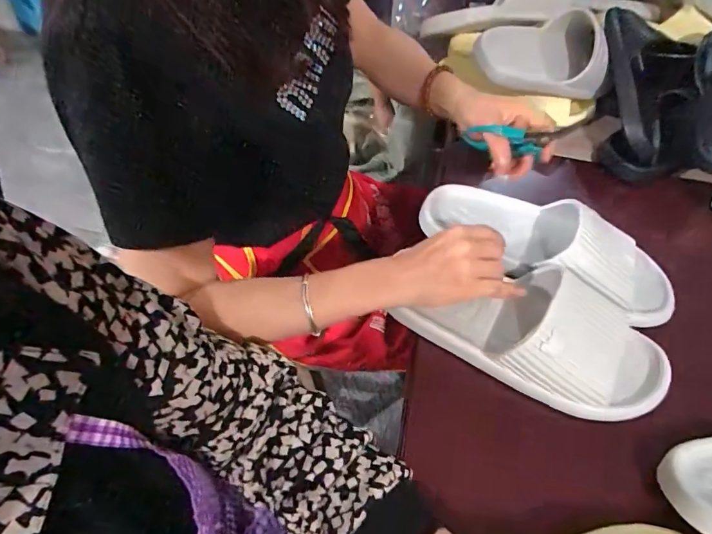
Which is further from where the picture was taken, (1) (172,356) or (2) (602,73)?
(2) (602,73)

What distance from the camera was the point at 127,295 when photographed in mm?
258

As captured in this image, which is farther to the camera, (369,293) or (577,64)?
(577,64)

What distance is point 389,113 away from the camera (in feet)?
4.822

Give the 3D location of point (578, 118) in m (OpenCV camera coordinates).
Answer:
(0.346, -0.231, 0.647)

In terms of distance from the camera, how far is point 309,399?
34.4cm

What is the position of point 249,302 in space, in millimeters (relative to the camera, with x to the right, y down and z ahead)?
(-91, 31, 394)

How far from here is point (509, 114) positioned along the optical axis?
0.458 meters

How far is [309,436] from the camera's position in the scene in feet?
1.077

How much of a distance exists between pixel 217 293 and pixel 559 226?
375 millimetres

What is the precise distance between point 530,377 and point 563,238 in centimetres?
19.1

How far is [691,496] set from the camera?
12.64 inches

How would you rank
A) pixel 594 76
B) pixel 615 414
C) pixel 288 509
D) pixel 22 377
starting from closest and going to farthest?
1. pixel 22 377
2. pixel 288 509
3. pixel 615 414
4. pixel 594 76

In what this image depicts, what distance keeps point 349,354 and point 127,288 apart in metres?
0.481

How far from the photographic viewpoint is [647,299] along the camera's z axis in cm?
43.3

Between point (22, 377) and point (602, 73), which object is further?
point (602, 73)

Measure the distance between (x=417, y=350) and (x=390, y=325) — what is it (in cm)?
5.9

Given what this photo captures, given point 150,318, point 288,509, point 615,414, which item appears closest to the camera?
point 150,318

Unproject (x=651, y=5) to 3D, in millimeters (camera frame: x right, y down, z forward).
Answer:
(534, -472, 738)

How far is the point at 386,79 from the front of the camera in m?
0.578

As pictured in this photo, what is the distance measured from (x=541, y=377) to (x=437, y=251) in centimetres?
14.8

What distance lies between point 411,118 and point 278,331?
1.051 meters

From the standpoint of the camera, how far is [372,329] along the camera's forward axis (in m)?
0.692
